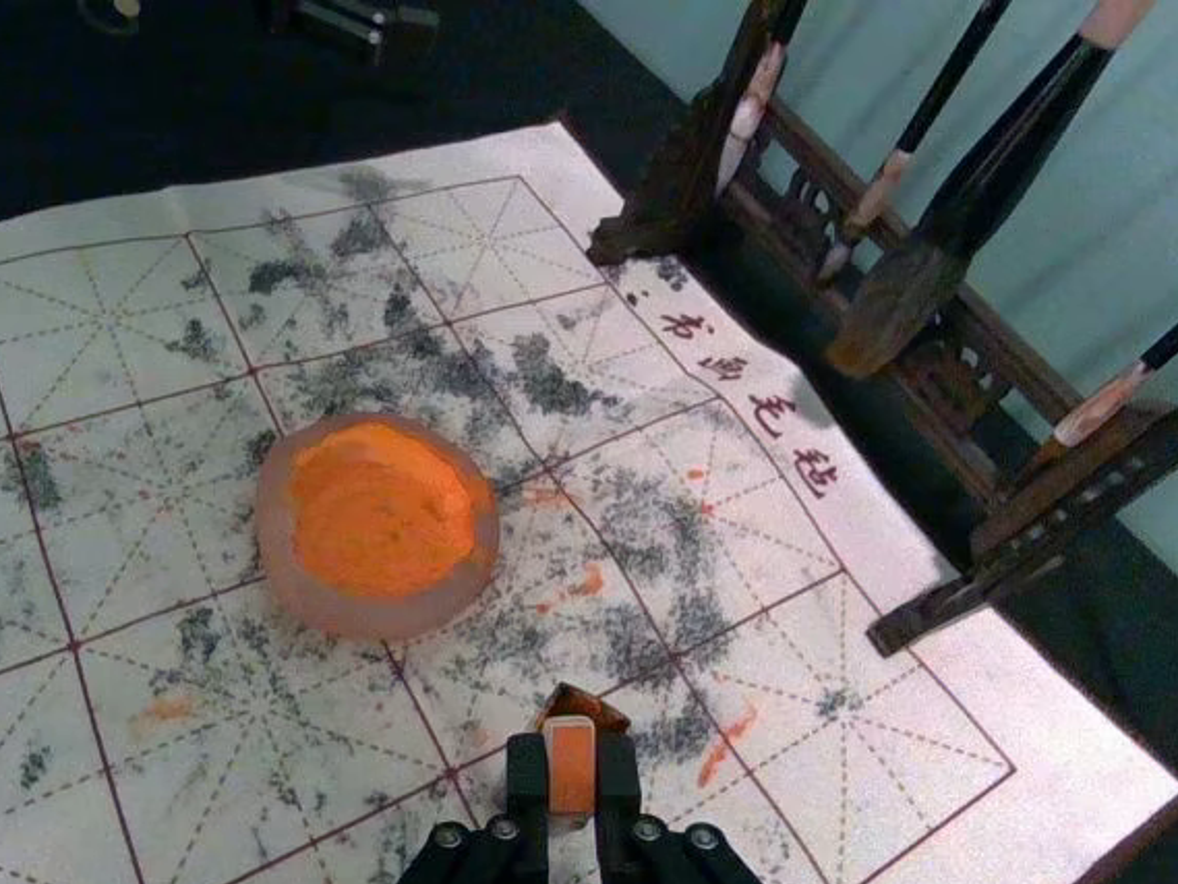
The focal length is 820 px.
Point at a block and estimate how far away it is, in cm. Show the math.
Location: (574, 760)
Endpoints: (568, 717), (568, 820)
Apparent size = 820 - 717 = 103 px
Real size ~ 1.8 cm
Depth = focal length * real size / apparent size = 820 * 1.8 / 103 = 14.3 cm
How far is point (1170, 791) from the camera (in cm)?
31.5
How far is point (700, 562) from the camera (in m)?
0.344
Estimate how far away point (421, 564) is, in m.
0.309
